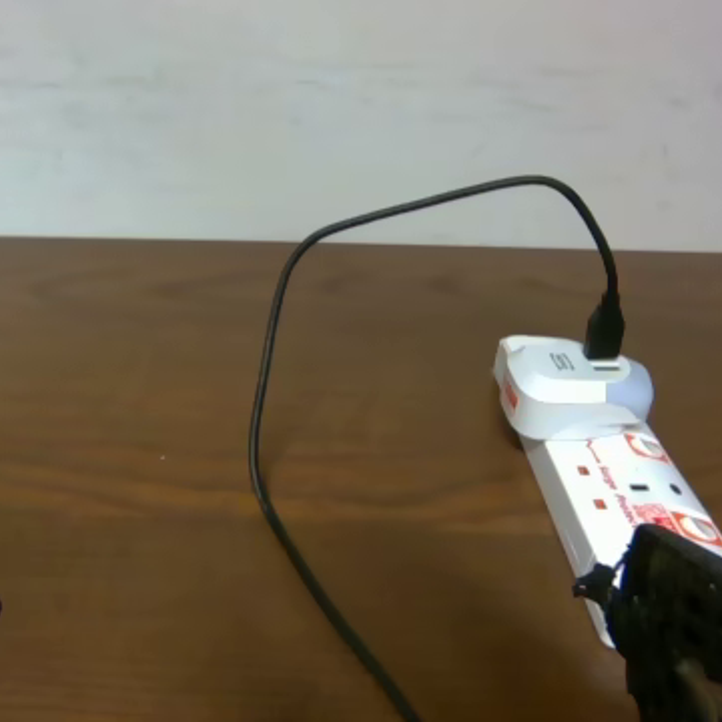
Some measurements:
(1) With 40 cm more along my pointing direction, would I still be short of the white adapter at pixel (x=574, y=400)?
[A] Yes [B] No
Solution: B
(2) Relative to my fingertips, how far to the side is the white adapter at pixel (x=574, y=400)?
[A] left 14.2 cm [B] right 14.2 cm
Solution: B
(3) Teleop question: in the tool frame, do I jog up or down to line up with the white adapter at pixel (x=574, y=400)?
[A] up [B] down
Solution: B
